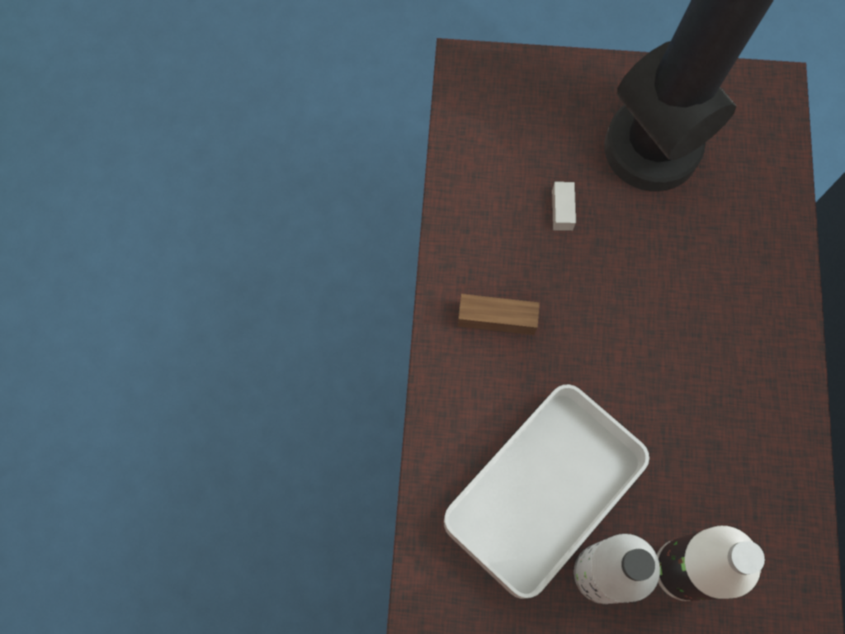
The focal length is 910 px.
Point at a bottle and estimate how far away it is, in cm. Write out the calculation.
Location: (617, 570)
Edge pixels: (614, 535), (619, 602)
Apparent size = √((619 - 614)² + (602 - 535)²) = 67 px
Actual size ≈ 6.5 cm
Depth = focal length × actual size / apparent size = 910 × 6.5 / 67 = 88.3 cm
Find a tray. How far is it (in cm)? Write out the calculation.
Location: (545, 491)
Edge pixels: (499, 451), (591, 531)
Apparent size = √((591 - 499)² + (531 - 451)²) = 122 px
Actual size ≈ 14.0 cm
Depth = focal length × actual size / apparent size = 910 × 14.0 / 122 = 104.4 cm
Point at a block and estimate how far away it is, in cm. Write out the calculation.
Location: (564, 206)
Edge pixels: (563, 182), (564, 229)
Apparent size = √((564 - 563)² + (229 - 182)²) = 47 px
Actual size ≈ 6.3 cm
Depth = focal length × actual size / apparent size = 910 × 6.3 / 47 = 122.0 cm
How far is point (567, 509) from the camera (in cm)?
106.2
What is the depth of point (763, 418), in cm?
110.0
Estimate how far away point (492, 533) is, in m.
1.05
